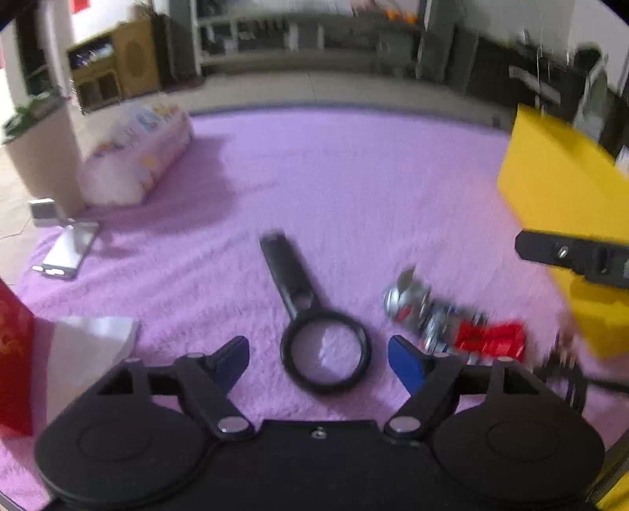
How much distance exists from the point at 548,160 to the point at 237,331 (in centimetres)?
33.6

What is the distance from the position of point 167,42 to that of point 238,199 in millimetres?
2240

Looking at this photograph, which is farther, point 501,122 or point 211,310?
point 501,122

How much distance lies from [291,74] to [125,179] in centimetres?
204.1

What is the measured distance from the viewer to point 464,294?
22.6 cm

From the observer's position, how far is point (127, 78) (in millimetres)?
1441

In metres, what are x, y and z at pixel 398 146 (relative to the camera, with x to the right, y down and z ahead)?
(0.109, -0.173, 0.372)

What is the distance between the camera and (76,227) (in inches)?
9.65

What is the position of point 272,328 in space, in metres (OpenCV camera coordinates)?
(-0.033, 0.041, 0.198)

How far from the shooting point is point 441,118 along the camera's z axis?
46.9 cm

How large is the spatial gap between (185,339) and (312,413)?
0.332 ft

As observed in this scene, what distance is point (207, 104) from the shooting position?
4.640 ft

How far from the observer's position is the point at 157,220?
25.7 centimetres

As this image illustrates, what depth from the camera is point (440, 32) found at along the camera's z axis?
1533mm

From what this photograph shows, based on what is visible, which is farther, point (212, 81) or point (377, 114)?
point (212, 81)

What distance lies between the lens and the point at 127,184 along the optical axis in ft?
0.820

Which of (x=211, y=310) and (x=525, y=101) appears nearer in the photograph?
(x=211, y=310)
